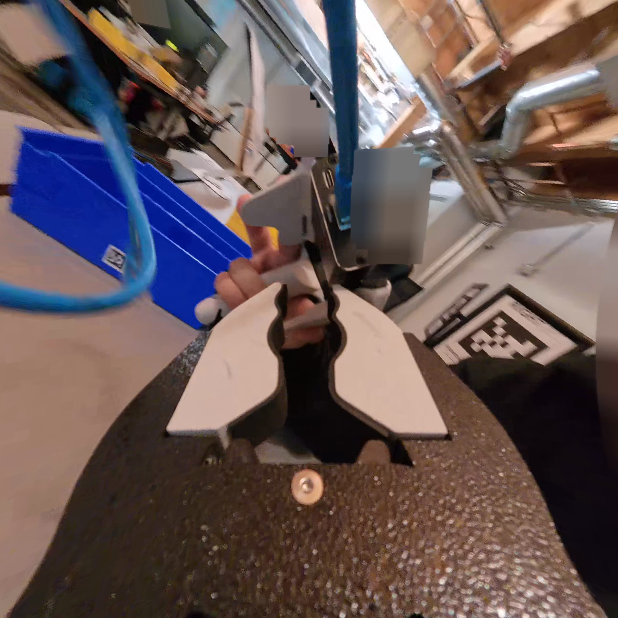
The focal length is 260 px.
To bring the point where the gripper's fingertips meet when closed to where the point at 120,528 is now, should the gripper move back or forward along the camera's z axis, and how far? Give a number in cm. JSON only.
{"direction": "back", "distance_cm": 9.9}

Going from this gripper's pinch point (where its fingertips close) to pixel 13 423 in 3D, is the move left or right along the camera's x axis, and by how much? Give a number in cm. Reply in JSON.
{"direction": "left", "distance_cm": 21.9}

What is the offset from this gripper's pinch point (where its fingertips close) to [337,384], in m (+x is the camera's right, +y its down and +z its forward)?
(0.008, 0.032, -0.069)

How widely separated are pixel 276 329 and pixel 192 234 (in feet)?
1.63

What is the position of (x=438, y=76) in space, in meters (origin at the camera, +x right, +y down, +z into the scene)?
(1.562, -2.814, 3.133)

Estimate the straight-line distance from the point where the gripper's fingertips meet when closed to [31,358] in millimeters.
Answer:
264

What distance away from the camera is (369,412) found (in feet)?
0.22

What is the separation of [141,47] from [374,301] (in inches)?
156.38

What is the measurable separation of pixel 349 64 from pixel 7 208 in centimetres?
46.3

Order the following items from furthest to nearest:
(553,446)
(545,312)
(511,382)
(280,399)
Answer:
(545,312) → (511,382) → (553,446) → (280,399)

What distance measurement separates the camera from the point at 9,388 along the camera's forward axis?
0.20 m

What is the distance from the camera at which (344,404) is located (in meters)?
0.07

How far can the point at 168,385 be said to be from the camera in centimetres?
7.3

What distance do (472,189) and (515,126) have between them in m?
1.01

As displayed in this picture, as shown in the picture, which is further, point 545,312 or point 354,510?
point 545,312

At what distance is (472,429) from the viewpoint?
0.06m

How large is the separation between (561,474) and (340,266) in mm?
358

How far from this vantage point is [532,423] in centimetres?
31.6

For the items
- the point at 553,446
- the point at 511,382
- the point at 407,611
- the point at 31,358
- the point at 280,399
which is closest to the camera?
the point at 407,611

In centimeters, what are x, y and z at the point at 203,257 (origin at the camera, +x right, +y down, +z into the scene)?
(-22.0, -10.6, 54.0)

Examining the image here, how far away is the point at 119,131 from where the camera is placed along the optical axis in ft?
0.38

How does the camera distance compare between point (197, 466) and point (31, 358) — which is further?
point (31, 358)

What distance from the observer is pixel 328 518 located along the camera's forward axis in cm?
4.5

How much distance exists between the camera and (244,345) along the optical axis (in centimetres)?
8.7

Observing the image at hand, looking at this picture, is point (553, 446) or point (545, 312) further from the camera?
point (545, 312)

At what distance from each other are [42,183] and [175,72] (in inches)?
157.70

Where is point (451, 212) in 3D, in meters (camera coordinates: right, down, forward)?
(2.101, -1.427, 3.826)
